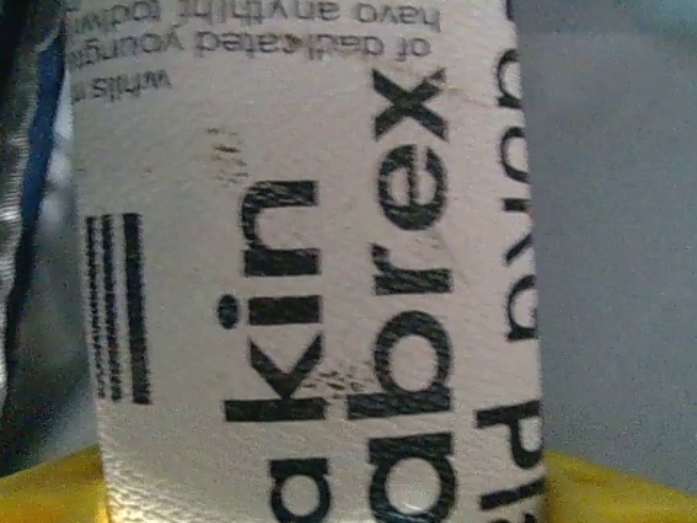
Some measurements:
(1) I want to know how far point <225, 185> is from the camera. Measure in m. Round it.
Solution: 0.07 m
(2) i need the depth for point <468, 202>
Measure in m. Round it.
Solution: 0.07 m
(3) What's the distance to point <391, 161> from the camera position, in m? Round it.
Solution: 0.07 m
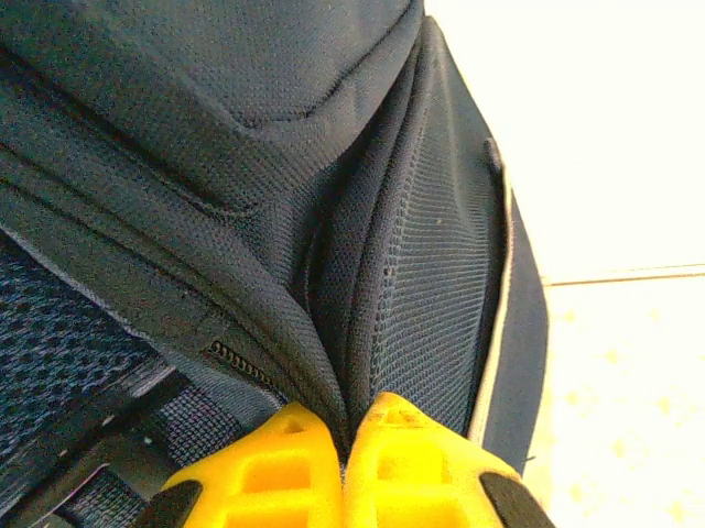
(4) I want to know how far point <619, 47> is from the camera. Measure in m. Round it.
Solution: 0.39 m
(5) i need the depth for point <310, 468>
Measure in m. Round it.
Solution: 0.07 m
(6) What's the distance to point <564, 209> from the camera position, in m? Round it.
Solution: 0.61 m
